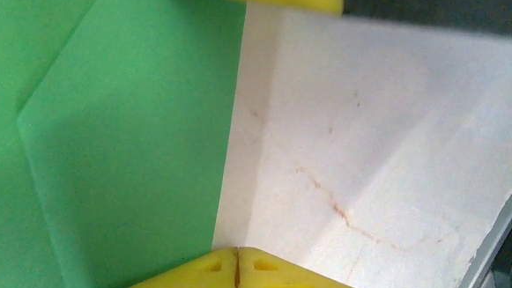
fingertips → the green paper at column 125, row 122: 2 inches.
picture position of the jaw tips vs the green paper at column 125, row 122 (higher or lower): Lower.
